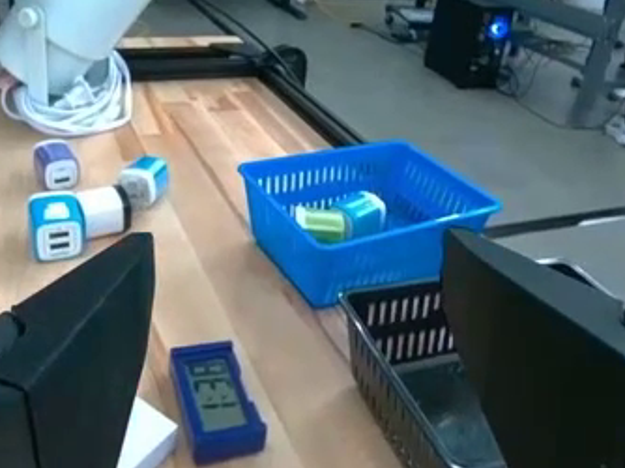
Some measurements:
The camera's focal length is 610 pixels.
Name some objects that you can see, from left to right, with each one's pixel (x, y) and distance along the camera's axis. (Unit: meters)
blue white usb charger: [58, 231], 0.401 m
coiled white cable: [85, 111], 0.590 m
blue white usb charger: [145, 180], 0.467 m
blue digital thermometer: [221, 422], 0.294 m
blue plastic basket: [423, 197], 0.471 m

